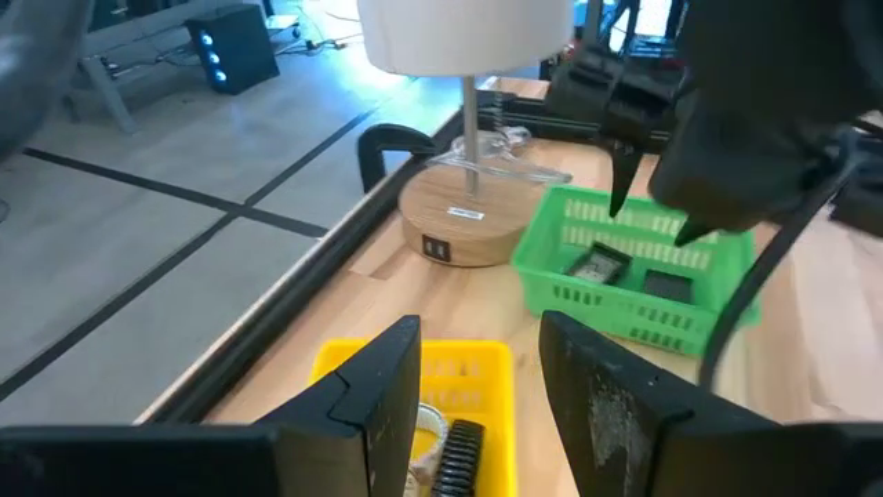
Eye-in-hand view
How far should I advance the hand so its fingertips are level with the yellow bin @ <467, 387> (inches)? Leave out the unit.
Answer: 5.3
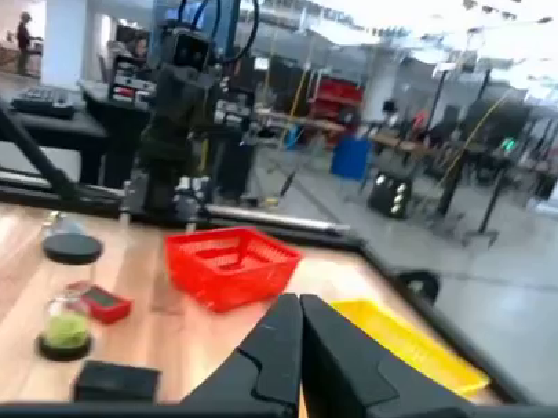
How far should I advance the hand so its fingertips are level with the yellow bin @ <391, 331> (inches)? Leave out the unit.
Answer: 11.8
